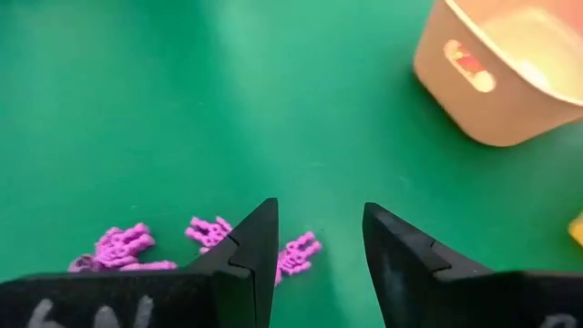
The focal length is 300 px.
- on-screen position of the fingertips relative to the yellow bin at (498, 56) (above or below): Below
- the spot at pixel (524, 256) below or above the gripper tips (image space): Below
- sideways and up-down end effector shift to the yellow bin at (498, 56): Right 8 centimetres, up 6 centimetres
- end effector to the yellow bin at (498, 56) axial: 5 centimetres
